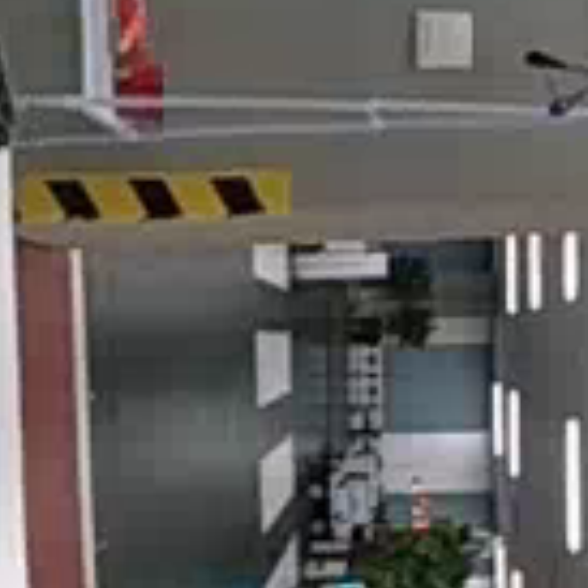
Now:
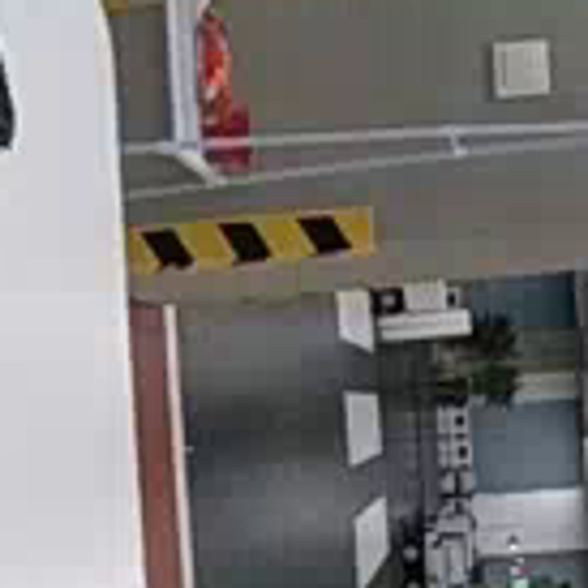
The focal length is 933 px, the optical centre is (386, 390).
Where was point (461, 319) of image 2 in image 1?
[378, 261]
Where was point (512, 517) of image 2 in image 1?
[419, 456]
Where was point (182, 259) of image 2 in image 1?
[88, 212]
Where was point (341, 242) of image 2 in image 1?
[254, 204]
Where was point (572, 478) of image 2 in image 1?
[479, 422]
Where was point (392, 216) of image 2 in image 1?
[308, 181]
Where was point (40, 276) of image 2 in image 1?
out of view
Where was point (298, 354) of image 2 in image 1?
[209, 292]
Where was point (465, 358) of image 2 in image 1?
[381, 297]
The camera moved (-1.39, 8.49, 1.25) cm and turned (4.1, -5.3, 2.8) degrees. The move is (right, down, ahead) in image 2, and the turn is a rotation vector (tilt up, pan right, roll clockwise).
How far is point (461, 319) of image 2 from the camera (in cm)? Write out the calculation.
Same point in image 1: (378, 261)
Lens distortion: small
With the camera's turn undone = (378, 261) rotated by (-4.1, 5.3, -2.8) degrees = (460, 327)
Shift in y = 327 - 319 = 8 px, too small to triangulate
Estimated depth: about 946.4 cm
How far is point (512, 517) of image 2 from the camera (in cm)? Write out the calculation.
Same point in image 1: (419, 456)
Lens distortion: small
With the camera's turn undone = (419, 456) rotated by (-4.1, 5.3, -2.8) degrees = (511, 521)
Shift in y = 521 - 517 = 4 px, too small to triangulate
Estimated depth: about 1085.5 cm
